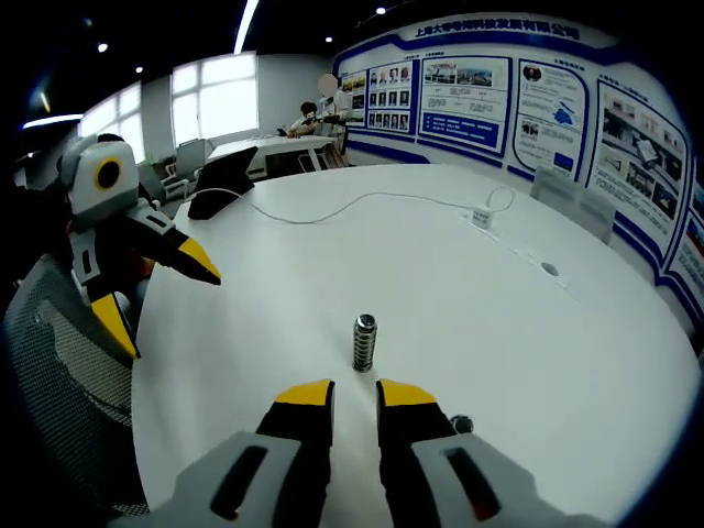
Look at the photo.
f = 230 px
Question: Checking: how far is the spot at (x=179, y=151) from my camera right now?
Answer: The camera is 1.80 meters from the spot at (x=179, y=151).

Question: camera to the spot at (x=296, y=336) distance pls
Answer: Looks like 0.20 meters.

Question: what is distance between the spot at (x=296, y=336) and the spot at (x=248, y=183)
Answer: My estimate is 0.53 meters.

